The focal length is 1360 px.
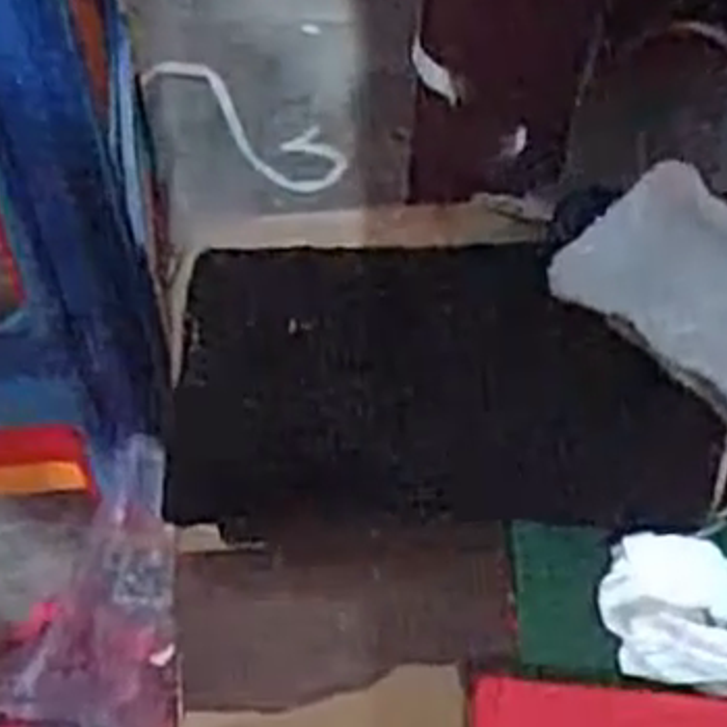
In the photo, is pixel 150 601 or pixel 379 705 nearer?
pixel 379 705

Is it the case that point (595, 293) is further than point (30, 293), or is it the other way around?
point (30, 293)

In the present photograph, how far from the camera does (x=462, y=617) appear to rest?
44.0cm

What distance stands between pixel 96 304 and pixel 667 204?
451 millimetres

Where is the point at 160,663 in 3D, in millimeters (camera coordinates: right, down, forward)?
(-113, 167, 763)

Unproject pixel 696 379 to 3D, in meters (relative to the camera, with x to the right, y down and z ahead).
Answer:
(0.101, 0.005, 0.408)

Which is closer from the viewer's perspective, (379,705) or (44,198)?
(379,705)

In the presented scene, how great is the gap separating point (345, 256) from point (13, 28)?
0.272 m

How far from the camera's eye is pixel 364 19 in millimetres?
1299

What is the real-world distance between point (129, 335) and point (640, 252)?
17.67 inches

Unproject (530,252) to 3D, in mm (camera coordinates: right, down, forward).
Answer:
(58, -39, 472)

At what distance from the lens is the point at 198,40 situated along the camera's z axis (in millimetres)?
1287

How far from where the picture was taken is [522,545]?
0.452 m

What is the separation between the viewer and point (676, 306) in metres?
0.407

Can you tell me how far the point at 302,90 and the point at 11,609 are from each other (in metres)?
0.561

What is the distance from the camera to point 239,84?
1.268 m

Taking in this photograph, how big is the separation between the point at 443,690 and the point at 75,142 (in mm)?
398

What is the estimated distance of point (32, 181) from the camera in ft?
2.403

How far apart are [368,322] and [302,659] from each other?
0.394 ft

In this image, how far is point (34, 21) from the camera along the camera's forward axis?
66.9cm

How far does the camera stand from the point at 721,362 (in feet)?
1.327
